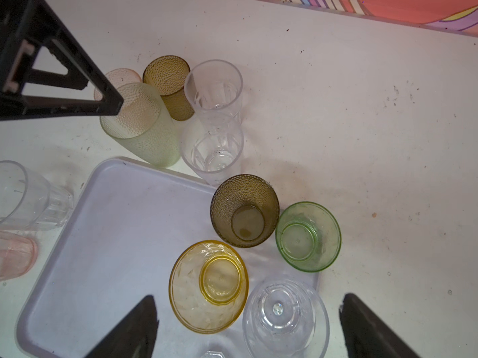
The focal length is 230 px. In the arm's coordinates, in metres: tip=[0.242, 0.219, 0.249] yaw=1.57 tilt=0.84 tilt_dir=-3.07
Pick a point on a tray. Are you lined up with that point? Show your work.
Tray: pixel (141, 213)
Going straight down, the gripper lands at: (255, 282)
Gap right in the image ≈ -0.175 m
Gap up in the image ≈ 0.093 m
Image right, in the arm's axes = (cos(yaw), sin(yaw)) = (cos(1.57), sin(1.57)) = (0.001, 1.000)
Image up, in the arm's axes = (-sin(yaw), cos(yaw)) = (-1.000, 0.001)
Move = gap right × image right + gap up × image up = -0.175 × (0.001, 1.000) + 0.093 × (-1.000, 0.001) = (-0.093, -0.175) m
Target = tip + move = (0.242, 0.219) + (-0.093, -0.175) = (0.149, 0.044) m
Distance to move = √((-0.093)² + (-0.175)²) = 0.198 m
Lined up (within 0.02 m)? 0.198 ≥ 0.02, so no
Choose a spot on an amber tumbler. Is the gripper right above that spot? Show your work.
Amber tumbler: pixel (244, 208)
Going straight down, the gripper lands at: (255, 282)
Gap right in the image ≈ -0.015 m
Gap up in the image ≈ 0.099 m
Image right, in the arm's axes = (cos(yaw), sin(yaw)) = (cos(1.57), sin(1.57)) = (0.001, 1.000)
Image up, in the arm's axes = (-sin(yaw), cos(yaw)) = (-1.000, 0.001)
Move = gap right × image right + gap up × image up = -0.015 × (0.001, 1.000) + 0.099 × (-1.000, 0.001) = (-0.099, -0.015) m
Target = tip + move = (0.242, 0.219) + (-0.099, -0.015) = (0.143, 0.204) m
Distance to move = √((-0.099)² + (-0.015)²) = 0.100 m
Lined up (within 0.02 m)? 0.100 ≥ 0.02, so no
